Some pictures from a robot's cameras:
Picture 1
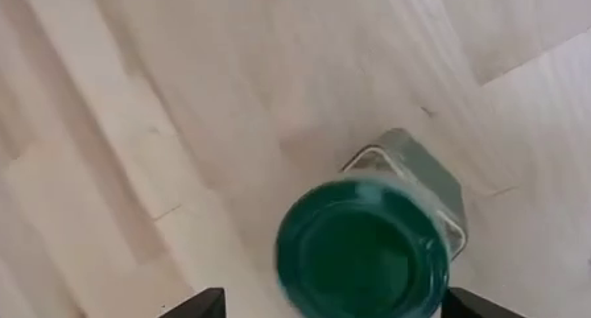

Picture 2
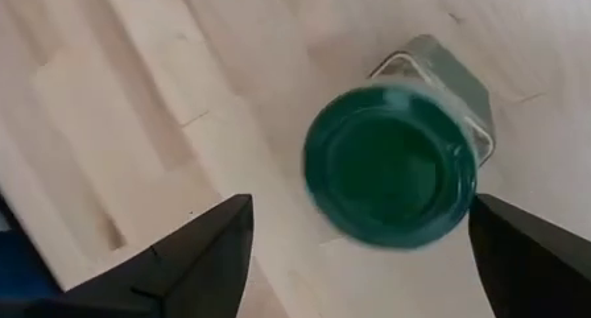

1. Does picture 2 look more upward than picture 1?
no
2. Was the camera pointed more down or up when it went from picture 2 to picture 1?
up
